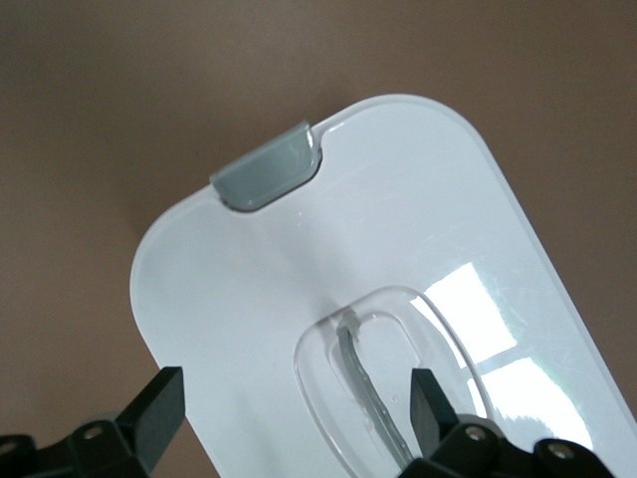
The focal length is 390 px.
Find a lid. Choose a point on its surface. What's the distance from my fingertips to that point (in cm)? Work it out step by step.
Where the fingertips would meet: pixel (297, 389), depth ≈ 16.4 cm
Lid: pixel (408, 218), depth ≈ 22.2 cm
Forward = object depth - fingertip depth = 22.2 - 16.4 = 5.8 cm
Right of the fingertips ≈ 6.0 cm
Down from the fingertips ≈ -7.6 cm
Total distance = √(forward² + right² + down²) = √(5.8² + 6.0² + (-7.6)²) = 11.3 cm
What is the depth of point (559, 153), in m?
0.367
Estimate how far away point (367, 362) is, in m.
0.228
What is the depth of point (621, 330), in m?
0.372
